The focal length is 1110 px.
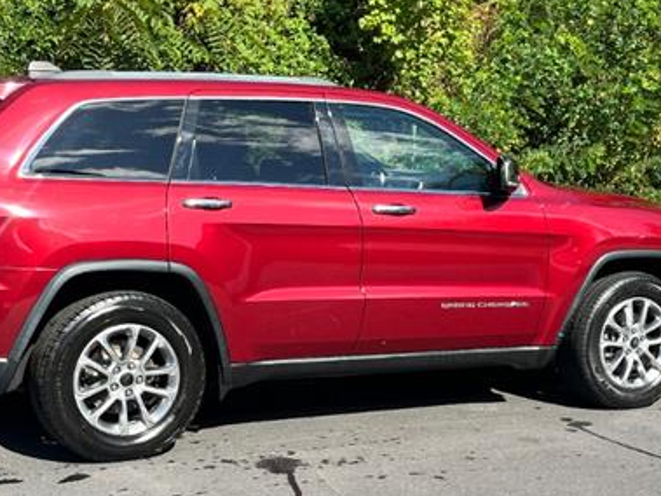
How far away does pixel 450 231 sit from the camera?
228 inches

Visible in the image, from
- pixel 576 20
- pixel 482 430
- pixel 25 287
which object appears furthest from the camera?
pixel 576 20

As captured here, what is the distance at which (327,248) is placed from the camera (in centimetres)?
546

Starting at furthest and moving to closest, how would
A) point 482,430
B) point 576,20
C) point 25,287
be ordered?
1. point 576,20
2. point 482,430
3. point 25,287

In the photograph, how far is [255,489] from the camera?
4.87 m

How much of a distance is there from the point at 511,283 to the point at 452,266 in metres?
0.38

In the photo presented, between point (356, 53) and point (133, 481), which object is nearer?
point (133, 481)

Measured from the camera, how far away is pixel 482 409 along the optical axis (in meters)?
6.26

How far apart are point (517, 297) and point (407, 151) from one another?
978 millimetres

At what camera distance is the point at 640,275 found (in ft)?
20.8

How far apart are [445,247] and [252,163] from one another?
1.11 meters

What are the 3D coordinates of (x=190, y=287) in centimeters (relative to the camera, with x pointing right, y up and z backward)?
(-66, -19, -525)

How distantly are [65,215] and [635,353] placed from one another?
10.8 feet

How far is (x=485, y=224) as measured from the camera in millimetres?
5870

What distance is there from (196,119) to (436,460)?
2005 mm

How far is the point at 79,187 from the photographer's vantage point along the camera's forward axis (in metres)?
5.02

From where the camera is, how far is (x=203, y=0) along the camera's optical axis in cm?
1037

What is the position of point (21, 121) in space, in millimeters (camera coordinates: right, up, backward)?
(-1401, 574, -5010)

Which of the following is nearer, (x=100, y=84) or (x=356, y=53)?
(x=100, y=84)

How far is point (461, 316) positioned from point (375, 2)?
5.22 metres

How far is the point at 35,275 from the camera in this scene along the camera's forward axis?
4.85m

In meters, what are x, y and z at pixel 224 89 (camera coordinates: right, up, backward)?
(-0.53, 0.78, -5.50)

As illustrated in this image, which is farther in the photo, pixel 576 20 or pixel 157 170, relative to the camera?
pixel 576 20
